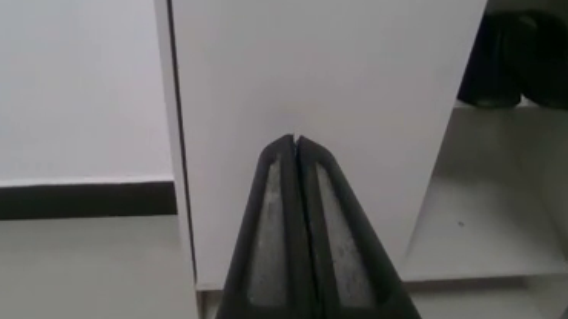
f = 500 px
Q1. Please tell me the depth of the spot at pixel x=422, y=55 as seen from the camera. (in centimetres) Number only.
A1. 44

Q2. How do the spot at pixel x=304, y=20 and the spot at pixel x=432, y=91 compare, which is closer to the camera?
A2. spot at pixel x=304, y=20

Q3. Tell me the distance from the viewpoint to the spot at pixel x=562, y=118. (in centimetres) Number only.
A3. 72

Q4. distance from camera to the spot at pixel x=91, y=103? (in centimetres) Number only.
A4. 76

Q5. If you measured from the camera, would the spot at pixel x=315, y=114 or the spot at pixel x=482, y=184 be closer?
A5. spot at pixel x=315, y=114

